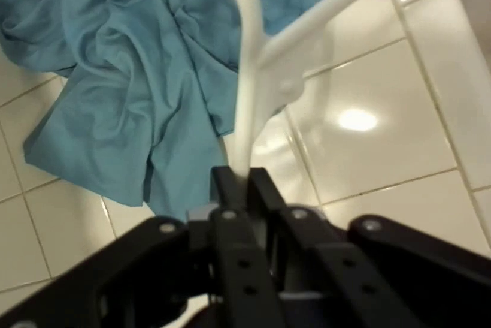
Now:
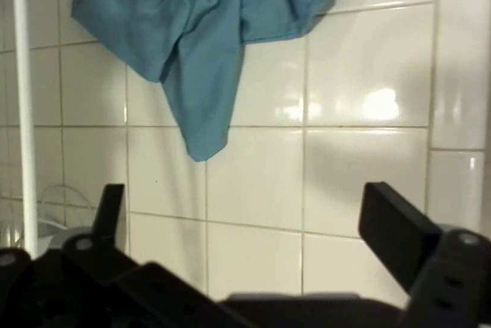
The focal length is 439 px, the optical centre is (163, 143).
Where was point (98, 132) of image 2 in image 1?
hidden
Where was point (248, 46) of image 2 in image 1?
[225, 138]
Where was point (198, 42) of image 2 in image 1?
[172, 151]
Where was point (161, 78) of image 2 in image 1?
[145, 199]
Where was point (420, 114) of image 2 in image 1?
[444, 157]
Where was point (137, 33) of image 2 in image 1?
[102, 161]
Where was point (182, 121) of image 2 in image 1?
hidden
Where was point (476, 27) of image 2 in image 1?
[464, 49]
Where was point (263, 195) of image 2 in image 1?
hidden
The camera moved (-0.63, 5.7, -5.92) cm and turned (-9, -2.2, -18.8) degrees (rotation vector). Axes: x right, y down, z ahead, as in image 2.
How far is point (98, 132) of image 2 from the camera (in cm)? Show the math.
Match in image 1: hidden, so can't triangulate
Depth ~ 58.8 cm
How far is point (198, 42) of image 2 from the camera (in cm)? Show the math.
Match in image 1: (172, 151)
Lens distortion: small
With the camera's turn undone = (172, 151) rotated by (9, 2.2, 18.8) degrees = (197, 88)
Parallax in y = 88 - 42 = 46 px
Pixels from centre = 88 - 143 = -55 px
Depth = (focal length * move down - pixels from centre * move ahead) / parallax = (439 * 5.7 - (-55) * (-5.92)) / 46 = (2502.3 - 325.6) / 46 = 2176.7 / 46 = 47.3 cm
